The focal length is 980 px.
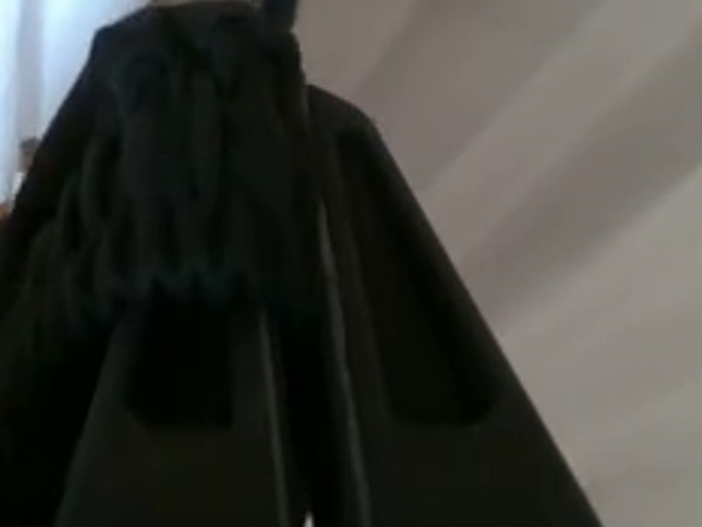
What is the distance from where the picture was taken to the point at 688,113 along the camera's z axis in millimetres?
865

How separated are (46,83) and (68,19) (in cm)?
9.7

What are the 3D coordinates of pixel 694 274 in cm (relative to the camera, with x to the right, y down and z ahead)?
(32.6, 0.8, 101.9)

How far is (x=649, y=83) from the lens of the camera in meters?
0.861

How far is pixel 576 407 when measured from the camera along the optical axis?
1.294 m

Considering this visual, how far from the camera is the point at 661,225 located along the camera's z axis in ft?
3.195

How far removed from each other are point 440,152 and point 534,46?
0.584ft

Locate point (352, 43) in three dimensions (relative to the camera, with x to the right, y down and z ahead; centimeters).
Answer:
(0.0, -21.5, 96.8)

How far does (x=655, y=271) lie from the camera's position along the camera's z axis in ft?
3.385

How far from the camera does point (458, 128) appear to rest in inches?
38.27

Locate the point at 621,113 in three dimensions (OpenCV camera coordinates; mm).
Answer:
(232, -132, 897)

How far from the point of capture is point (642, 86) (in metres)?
0.865

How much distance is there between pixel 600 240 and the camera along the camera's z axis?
1.022 metres

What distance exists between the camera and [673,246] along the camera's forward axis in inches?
39.25
